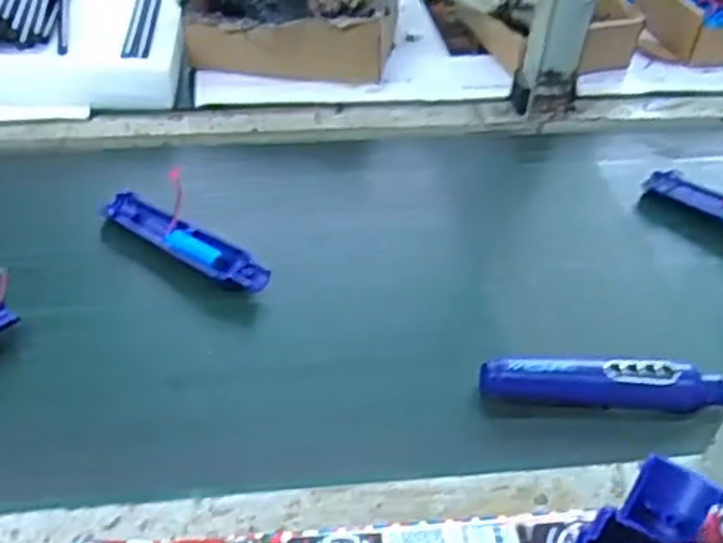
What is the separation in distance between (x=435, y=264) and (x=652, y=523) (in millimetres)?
487

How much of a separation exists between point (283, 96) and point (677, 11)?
45.5 cm

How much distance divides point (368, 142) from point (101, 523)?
1.579 feet

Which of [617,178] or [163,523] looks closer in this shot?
[163,523]

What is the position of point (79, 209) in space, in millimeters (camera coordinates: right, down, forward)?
(-240, -53, 711)

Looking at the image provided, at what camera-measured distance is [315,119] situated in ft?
2.80

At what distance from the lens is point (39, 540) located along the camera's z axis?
48.0 cm

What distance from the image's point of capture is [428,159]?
2.760ft

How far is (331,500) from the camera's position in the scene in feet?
1.70

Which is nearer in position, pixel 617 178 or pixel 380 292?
pixel 380 292

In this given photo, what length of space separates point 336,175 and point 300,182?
1.53 inches

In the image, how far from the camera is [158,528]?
1.637 feet

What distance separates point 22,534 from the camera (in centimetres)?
48.2

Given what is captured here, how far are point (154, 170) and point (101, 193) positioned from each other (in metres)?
0.06

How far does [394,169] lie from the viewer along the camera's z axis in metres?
0.82

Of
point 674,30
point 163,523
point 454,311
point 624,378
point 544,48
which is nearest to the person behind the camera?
point 163,523

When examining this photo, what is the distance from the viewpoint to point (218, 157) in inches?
31.01

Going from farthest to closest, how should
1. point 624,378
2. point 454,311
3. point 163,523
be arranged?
point 454,311
point 624,378
point 163,523

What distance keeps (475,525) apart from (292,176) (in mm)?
399

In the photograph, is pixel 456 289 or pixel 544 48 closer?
pixel 456 289

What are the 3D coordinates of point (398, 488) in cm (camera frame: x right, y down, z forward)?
(2.3, 13.8, 52.7)

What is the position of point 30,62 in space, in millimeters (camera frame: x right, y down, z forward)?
(-336, -211, 855)

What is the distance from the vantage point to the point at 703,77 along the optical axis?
96.4 cm
